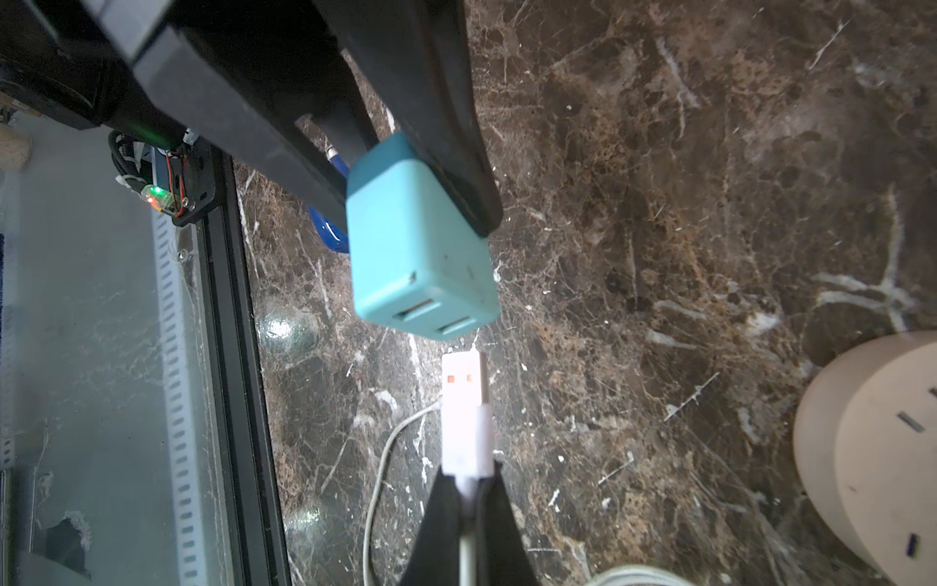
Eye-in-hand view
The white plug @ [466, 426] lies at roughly 0.080 m from the camera.
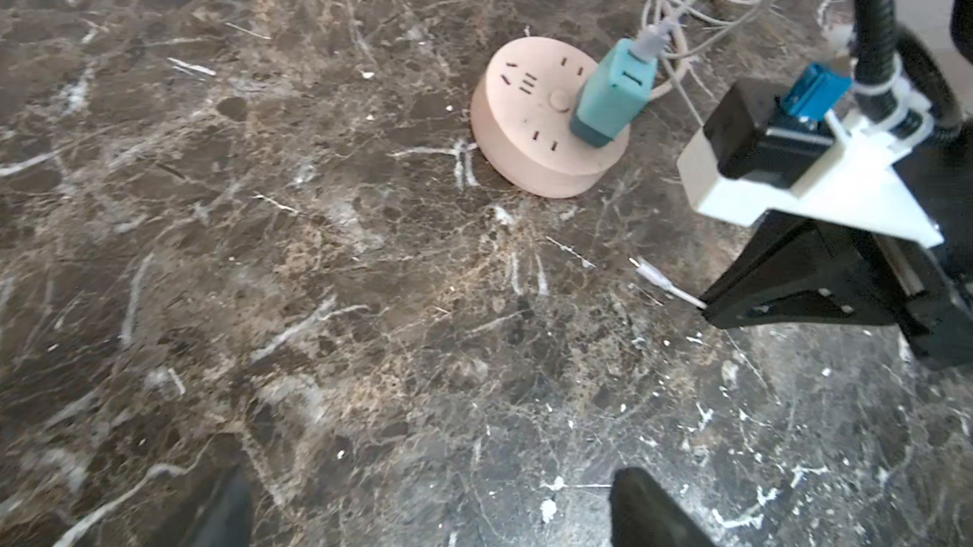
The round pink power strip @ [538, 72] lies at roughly 0.323 m from the camera.
